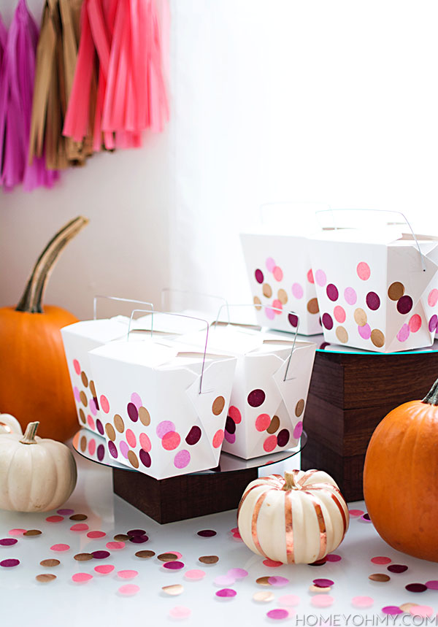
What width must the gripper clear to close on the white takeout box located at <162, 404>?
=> About 10.6 cm, judging by the image.
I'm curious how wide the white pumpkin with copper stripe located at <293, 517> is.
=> It measures about 7.4 cm.
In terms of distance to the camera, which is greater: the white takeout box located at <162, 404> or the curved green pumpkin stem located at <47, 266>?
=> The curved green pumpkin stem is farther.
